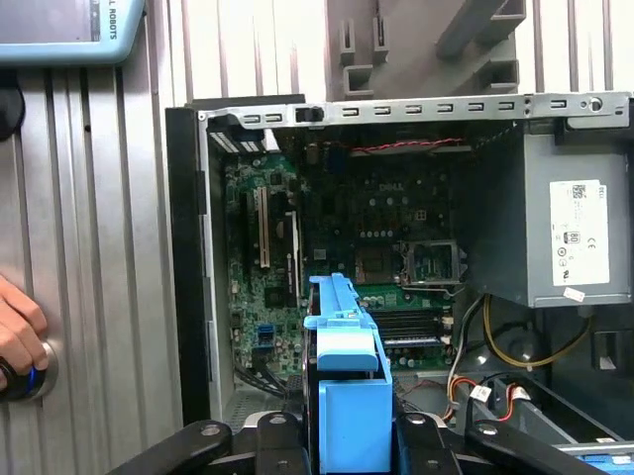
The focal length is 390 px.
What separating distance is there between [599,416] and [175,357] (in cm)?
43.1

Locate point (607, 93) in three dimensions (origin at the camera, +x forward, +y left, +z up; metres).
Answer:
(0.275, -0.208, 0.105)

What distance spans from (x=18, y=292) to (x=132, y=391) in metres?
0.166

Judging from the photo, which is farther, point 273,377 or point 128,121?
point 128,121

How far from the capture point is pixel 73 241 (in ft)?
1.473

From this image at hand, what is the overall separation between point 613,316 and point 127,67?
0.546 metres

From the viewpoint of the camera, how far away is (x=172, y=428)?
456 mm

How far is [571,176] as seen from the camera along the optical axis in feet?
0.951

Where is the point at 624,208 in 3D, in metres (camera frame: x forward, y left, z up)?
(0.290, -0.231, 0.025)

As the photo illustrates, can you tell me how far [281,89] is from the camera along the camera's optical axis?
446 millimetres

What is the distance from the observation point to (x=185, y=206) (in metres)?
0.273

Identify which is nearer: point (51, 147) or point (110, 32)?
point (110, 32)

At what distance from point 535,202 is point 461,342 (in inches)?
7.84

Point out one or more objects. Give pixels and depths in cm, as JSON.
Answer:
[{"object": "motherboard", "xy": [387, 237], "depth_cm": 42.9}]

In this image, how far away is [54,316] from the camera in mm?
451

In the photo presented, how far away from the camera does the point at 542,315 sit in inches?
17.49

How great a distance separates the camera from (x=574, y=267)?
0.292m

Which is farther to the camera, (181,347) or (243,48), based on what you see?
(243,48)
